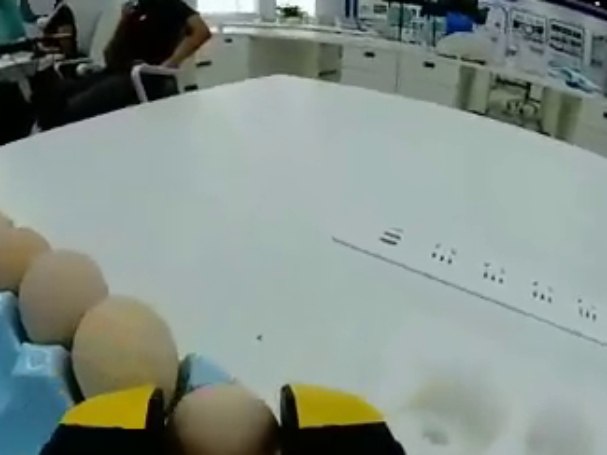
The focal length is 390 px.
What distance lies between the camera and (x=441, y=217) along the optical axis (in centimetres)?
33.8

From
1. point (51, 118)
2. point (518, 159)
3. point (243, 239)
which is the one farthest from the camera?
point (51, 118)

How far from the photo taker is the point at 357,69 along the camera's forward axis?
242.3cm

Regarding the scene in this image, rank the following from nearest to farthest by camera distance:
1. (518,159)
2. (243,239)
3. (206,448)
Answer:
(206,448) → (243,239) → (518,159)

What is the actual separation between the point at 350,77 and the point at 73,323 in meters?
2.590

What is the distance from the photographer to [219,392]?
101mm

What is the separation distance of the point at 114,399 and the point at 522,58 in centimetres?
319.0

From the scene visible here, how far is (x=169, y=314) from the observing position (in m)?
0.206

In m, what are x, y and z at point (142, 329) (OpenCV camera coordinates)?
(-0.053, 0.036, 0.123)

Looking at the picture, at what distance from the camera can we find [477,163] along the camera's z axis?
1.575 ft

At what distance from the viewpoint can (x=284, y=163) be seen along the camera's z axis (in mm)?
414

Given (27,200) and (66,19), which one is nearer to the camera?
(27,200)

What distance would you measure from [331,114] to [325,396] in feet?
1.841

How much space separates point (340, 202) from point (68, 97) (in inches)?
69.77

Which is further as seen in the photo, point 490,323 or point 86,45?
point 86,45

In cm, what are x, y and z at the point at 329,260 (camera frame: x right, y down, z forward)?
(1.8, 2.2, 26.8)

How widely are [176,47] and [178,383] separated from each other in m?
1.898

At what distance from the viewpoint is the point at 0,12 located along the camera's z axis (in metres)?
1.009

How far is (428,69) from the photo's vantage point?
2.197 meters

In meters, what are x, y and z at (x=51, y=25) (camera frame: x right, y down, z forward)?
(-1.412, -1.192, 1.718)

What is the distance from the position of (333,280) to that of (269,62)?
3069mm

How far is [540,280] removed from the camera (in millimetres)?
263
